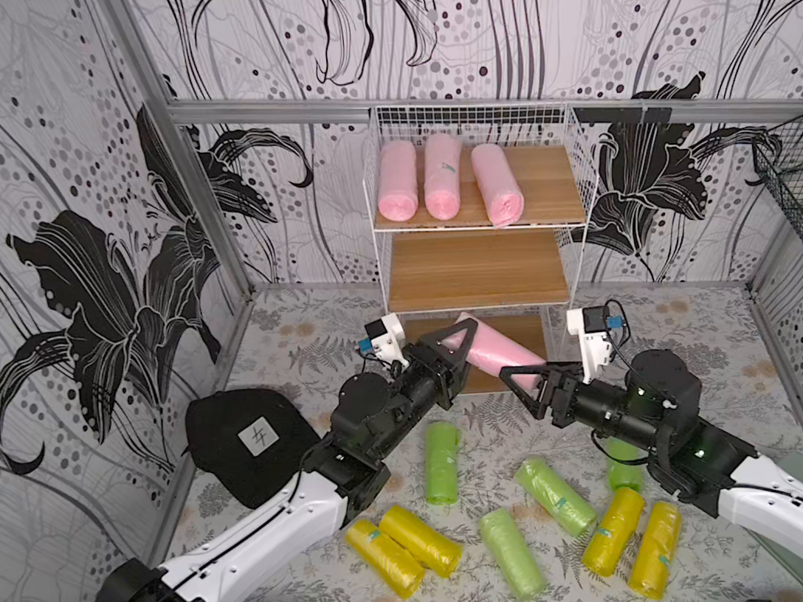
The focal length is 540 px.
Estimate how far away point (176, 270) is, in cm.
100.9
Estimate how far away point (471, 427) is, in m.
1.006
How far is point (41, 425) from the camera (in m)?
0.699
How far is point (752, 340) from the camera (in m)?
1.133
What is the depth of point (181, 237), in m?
1.023
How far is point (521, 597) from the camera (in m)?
0.791
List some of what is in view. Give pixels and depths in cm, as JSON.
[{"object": "black baseball cap", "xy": [235, 434], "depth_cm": 91.5}]
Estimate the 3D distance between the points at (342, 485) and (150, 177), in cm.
68.8
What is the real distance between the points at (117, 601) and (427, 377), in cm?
36.2
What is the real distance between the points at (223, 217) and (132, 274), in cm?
29.4
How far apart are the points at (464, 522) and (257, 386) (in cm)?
50.0
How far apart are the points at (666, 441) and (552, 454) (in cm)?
42.6
